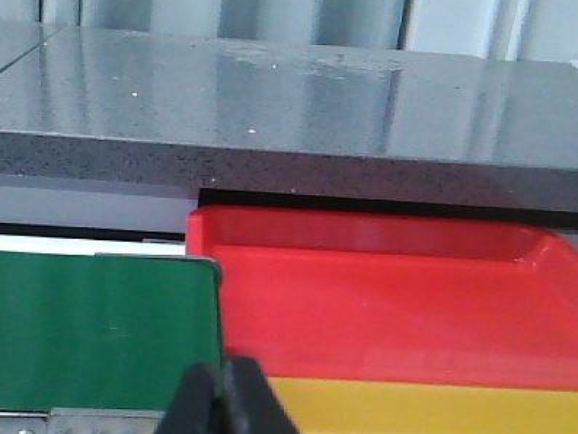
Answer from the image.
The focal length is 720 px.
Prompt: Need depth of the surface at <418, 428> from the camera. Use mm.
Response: 416 millimeters

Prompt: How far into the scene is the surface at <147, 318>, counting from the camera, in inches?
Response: 14.7 inches

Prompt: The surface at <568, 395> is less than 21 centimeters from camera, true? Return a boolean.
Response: false

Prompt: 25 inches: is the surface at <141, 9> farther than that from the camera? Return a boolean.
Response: true

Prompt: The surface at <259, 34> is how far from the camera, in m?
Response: 1.257 meters

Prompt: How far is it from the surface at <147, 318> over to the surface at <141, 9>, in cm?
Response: 95.2 centimeters

